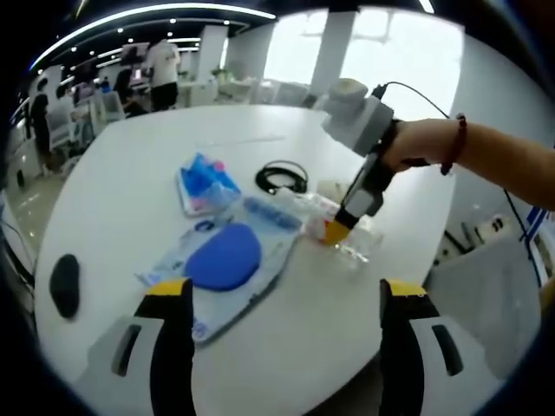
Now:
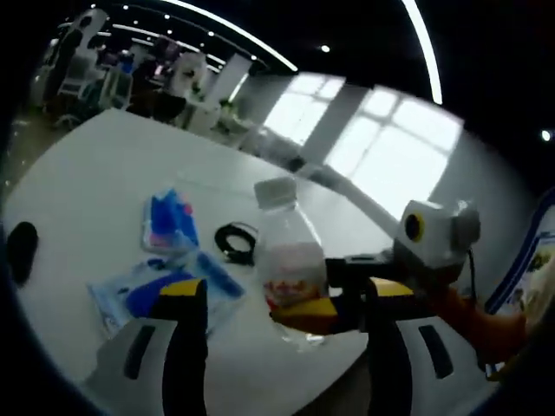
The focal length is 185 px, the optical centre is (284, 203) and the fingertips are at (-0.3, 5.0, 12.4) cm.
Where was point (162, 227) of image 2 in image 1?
[199, 190]
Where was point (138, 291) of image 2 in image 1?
[191, 259]
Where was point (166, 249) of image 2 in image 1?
[209, 208]
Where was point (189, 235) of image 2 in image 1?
[229, 186]
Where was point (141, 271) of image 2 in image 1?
[190, 239]
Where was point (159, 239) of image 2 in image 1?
[200, 202]
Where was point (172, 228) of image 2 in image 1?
[209, 187]
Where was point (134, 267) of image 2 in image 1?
[182, 237]
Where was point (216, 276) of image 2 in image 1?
[268, 216]
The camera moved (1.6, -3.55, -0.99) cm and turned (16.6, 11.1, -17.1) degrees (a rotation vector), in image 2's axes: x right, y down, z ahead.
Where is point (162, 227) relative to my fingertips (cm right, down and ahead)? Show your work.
Same point in image 1: (199, 190)
Lens distortion: too large to triangulate
Estimated depth ≈ 25.9 cm
Right of the camera ≈ -20.6 cm
Down from the camera ≈ 4.0 cm
Offset = (right, down, depth) - fingertips = (-20.6, 4.0, 25.9) - (-0.3, 5.0, 12.4) = (-20.3, -1.0, 13.5) cm
Between the fingers? no
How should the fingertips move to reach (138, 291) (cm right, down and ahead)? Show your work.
Same point in image 1: (191, 259)
Lens distortion: too large to triangulate
Estimated depth ≈ 15.5 cm
Right of the camera ≈ -18.3 cm
Down from the camera ≈ 11.0 cm
Offset = (right, down, depth) - fingertips = (-18.3, 11.0, 15.5) - (-0.3, 5.0, 12.4) = (-18.0, 6.0, 3.1) cm
Between the fingers? no
